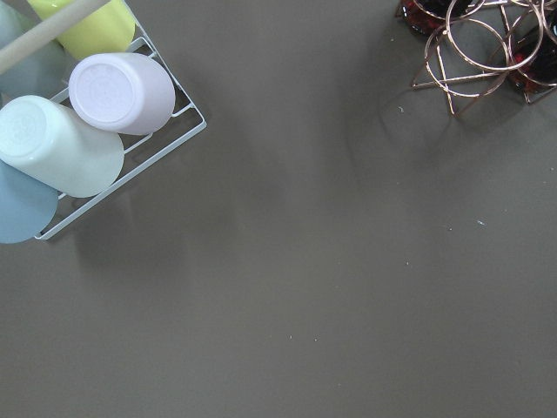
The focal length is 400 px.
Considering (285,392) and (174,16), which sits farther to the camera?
(174,16)

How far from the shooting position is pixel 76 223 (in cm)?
45.7

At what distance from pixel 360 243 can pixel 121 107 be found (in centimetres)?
27.7

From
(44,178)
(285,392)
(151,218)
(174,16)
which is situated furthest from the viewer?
(174,16)

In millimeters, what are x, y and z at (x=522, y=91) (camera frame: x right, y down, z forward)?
(283, -139, 468)

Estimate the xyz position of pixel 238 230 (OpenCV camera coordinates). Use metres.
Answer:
(-0.046, 0.021, 0.453)

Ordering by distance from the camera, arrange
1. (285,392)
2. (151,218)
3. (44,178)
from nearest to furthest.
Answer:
(44,178) < (285,392) < (151,218)

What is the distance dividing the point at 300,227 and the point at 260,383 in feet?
0.564

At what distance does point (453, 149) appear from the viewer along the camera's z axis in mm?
461

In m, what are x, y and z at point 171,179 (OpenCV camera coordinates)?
(-0.123, -0.036, 0.462)

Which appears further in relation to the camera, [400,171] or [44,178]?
[400,171]

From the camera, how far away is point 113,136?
36.5 cm

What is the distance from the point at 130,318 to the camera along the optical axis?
44.2 centimetres

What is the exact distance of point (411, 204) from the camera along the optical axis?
453 mm

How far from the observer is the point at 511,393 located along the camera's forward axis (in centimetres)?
42.5

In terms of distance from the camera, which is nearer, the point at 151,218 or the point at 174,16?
the point at 151,218

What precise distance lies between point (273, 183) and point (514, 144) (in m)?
0.278

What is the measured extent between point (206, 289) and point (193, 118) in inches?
7.72

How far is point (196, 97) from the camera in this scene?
1.554 ft

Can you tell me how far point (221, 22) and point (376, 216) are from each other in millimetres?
295

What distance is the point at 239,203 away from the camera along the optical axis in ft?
1.498

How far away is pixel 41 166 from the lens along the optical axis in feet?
1.031

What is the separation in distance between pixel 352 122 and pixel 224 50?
0.173 metres
